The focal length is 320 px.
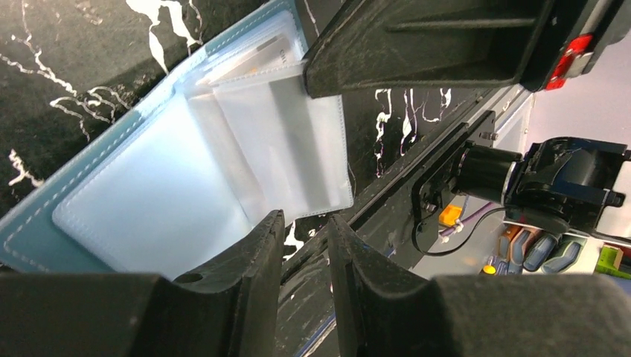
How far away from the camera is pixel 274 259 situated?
0.114 metres

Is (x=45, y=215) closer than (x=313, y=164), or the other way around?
(x=45, y=215)

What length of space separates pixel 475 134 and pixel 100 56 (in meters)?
0.404

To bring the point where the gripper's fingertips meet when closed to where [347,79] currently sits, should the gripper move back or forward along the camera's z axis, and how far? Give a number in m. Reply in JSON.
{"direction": "back", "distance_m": 0.025}

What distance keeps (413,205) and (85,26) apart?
317mm

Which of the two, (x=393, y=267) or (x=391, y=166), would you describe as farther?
(x=391, y=166)

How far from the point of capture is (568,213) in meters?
0.296

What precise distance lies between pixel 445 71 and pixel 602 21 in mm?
48

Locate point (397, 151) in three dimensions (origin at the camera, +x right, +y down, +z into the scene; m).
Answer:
(0.081, -0.028, 0.297)

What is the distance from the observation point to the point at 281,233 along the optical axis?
0.133m

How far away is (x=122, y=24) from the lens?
0.125 meters

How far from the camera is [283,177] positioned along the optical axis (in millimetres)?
164

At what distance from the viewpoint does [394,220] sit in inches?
13.14

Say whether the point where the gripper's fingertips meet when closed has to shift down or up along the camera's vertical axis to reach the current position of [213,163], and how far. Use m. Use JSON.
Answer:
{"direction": "up", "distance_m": 0.026}

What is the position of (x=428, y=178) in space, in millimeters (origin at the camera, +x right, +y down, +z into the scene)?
(128, -3, 345)

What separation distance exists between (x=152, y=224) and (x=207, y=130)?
0.048m

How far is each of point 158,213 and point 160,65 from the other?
0.065 meters

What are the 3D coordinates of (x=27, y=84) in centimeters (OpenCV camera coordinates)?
(-9.9, -3.4, 11.1)

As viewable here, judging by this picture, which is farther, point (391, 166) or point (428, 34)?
point (391, 166)

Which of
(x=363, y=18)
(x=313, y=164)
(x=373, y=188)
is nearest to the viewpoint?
(x=363, y=18)

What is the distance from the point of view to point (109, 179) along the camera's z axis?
0.124 metres

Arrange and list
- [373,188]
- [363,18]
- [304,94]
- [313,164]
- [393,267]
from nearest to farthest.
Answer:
[393,267] → [363,18] → [304,94] → [313,164] → [373,188]

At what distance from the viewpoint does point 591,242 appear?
2.051 ft

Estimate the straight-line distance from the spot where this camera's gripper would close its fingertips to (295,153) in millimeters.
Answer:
31

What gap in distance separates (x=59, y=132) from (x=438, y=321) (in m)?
0.143

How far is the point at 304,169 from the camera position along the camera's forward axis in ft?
0.524

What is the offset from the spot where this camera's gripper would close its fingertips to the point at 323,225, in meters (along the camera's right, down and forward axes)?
(0.013, 0.016, 0.100)
